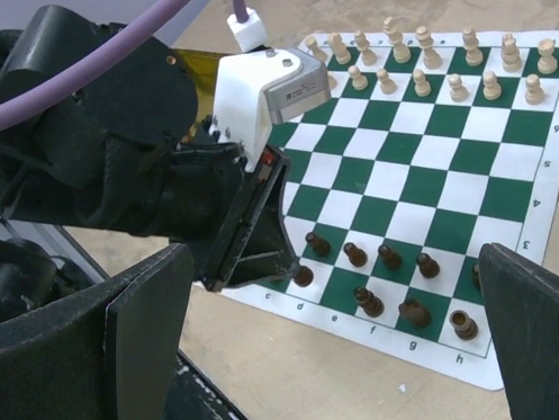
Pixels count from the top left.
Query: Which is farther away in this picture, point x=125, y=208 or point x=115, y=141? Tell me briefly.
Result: The more distant is point x=125, y=208.
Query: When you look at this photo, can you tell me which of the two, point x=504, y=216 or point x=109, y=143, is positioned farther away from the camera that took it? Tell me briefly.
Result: Point x=504, y=216 is more distant.
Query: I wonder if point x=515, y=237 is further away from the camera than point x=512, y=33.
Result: No
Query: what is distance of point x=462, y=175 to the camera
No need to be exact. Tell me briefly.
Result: Looks like 42 cm.
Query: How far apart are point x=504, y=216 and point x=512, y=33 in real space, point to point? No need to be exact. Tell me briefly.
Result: They're about 21 cm apart.
